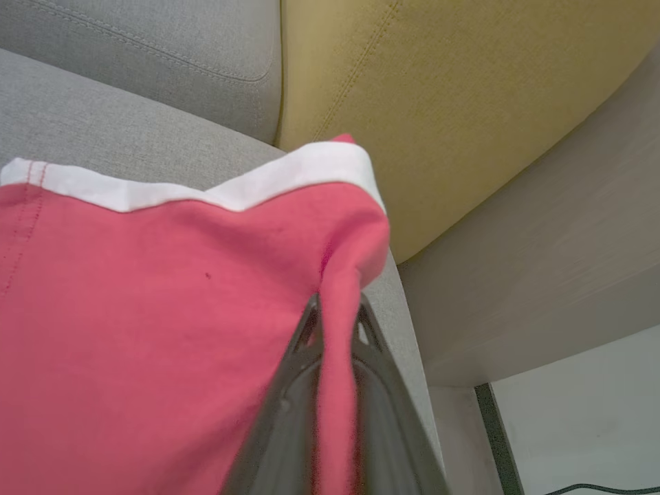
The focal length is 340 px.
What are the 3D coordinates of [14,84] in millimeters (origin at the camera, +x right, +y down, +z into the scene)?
(-204, -106, 220)

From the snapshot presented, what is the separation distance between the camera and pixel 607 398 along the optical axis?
0.559m

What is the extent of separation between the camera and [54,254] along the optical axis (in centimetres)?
15.8

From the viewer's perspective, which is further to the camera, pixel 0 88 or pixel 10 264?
pixel 0 88

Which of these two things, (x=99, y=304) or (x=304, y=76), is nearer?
(x=99, y=304)

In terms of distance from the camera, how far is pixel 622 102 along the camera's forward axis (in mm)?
395

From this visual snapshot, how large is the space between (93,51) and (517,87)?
430 mm

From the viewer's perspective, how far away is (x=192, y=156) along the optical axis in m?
0.261

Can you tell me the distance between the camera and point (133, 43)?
35.7 centimetres

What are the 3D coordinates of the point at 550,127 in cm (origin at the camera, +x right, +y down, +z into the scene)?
(25.7, -14.0, 40.0)

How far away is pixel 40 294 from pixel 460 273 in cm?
52.5

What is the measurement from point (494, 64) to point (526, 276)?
0.891ft

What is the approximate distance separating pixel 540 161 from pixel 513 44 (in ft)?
0.633

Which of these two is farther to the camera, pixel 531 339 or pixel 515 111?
pixel 531 339

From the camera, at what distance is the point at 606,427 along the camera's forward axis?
0.549 metres

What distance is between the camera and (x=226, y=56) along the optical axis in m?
0.422

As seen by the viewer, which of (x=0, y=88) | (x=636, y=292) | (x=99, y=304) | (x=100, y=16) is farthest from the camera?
(x=636, y=292)

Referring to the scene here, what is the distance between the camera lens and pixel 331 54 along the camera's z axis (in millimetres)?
395

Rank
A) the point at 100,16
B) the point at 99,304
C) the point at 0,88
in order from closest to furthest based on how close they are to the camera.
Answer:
the point at 99,304 < the point at 0,88 < the point at 100,16

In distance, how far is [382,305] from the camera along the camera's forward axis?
0.917ft

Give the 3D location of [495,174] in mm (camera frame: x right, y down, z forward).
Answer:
(218, -96, 451)

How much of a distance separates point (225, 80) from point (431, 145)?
0.253m

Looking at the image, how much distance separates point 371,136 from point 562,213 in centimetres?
26.6
